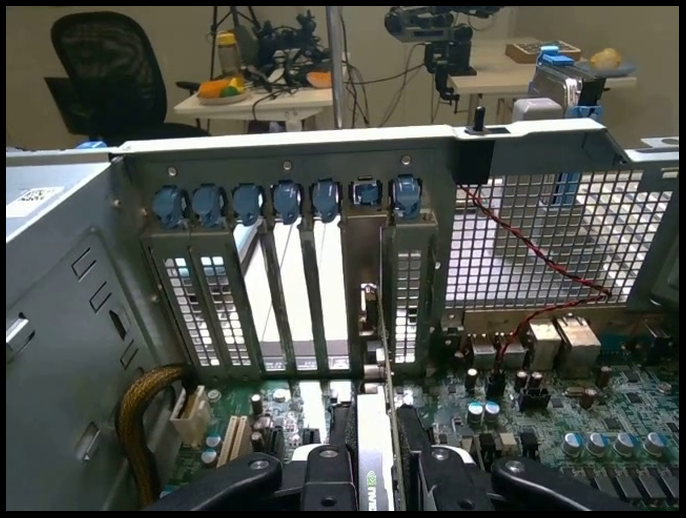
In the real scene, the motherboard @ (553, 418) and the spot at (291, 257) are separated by 266mm, point to point.
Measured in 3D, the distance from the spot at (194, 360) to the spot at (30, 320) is 123mm.
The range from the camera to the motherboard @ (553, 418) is 231mm.
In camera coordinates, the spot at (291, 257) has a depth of 414mm.
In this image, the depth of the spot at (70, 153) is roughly 194mm.
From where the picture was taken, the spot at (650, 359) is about 256mm away.
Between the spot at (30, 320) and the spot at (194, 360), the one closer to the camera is the spot at (30, 320).
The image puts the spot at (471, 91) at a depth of 1506mm.
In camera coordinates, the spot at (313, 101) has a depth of 1484mm.
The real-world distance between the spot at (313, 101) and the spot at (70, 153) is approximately 1396mm.
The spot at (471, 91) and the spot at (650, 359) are 1455mm apart.
